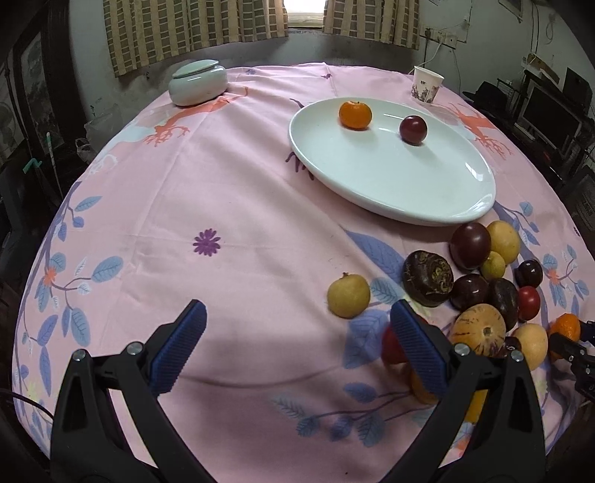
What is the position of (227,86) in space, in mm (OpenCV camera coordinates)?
(-160, -340, 423)

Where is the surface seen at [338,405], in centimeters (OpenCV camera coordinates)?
(2.4, 10.1, 10.6)

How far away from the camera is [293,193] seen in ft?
0.675

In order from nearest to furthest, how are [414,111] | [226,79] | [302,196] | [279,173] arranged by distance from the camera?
[302,196] → [279,173] → [414,111] → [226,79]

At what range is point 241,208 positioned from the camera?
20.2cm

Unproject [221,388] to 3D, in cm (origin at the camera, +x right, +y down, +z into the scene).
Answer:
(-4.7, 9.5, 11.3)

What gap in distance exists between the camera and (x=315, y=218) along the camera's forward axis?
190 millimetres

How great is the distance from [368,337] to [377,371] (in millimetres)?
24

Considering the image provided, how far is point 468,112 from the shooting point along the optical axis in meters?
0.378

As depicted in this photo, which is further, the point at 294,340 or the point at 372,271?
the point at 372,271

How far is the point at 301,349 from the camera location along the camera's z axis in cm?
13.0

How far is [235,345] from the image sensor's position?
13.1 cm

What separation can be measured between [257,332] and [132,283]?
0.117 metres

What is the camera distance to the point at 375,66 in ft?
2.892

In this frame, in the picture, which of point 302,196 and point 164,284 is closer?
point 164,284

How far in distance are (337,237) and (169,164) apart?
0.228 m

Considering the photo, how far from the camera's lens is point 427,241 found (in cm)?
17.7

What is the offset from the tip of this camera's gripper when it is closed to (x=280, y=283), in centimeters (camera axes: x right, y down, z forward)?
(-1.2, -0.1, 2.8)

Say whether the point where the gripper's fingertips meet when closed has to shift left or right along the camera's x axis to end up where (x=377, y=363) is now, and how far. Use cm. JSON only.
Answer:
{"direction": "right", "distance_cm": 5.0}

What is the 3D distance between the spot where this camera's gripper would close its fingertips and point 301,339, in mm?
31

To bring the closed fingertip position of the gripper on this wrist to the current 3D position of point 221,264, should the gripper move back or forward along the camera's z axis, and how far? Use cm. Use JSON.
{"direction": "forward", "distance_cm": 3.8}

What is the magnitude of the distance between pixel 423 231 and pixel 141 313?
0.245m

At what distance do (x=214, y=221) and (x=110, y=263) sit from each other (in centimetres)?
11.6

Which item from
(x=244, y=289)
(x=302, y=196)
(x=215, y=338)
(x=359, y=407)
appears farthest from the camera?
(x=302, y=196)

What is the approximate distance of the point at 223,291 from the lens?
154 mm

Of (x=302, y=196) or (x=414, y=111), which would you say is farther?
(x=414, y=111)

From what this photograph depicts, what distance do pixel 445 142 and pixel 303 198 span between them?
9.51 inches
